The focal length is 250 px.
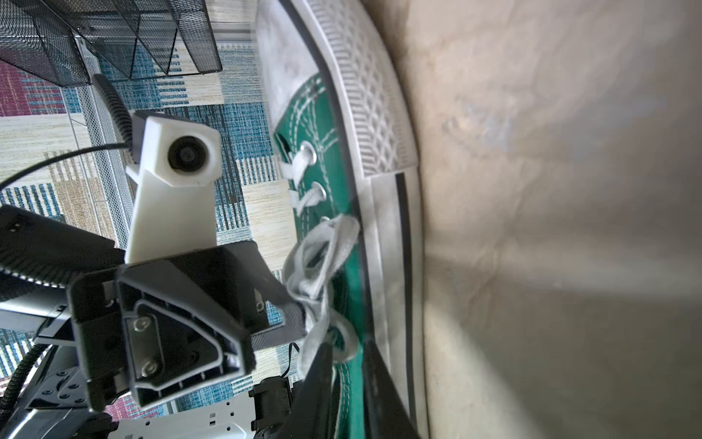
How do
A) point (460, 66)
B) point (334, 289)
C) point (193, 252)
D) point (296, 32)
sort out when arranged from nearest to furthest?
point (460, 66)
point (296, 32)
point (334, 289)
point (193, 252)

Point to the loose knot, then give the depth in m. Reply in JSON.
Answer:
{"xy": [307, 281], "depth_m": 0.104}

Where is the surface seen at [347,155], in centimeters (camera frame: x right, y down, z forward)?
(0.0, -2.0, 8.7)

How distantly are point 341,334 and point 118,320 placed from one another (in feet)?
0.384

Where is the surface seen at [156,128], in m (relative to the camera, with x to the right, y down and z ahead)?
(-0.096, -0.041, 0.124)

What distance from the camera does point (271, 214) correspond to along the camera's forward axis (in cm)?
74.5

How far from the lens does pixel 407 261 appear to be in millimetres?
94

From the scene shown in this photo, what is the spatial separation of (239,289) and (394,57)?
142mm

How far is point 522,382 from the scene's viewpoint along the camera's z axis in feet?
0.222

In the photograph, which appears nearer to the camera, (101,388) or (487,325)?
(487,325)

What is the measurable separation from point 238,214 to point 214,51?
37.6 centimetres

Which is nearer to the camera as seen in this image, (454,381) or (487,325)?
(487,325)

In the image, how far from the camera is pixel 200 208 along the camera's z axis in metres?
0.164

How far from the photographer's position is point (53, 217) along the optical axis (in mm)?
564

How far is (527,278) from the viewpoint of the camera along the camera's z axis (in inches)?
2.39

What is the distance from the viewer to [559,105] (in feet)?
0.156

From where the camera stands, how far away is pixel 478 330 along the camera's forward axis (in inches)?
3.14

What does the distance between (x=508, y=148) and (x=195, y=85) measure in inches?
31.34
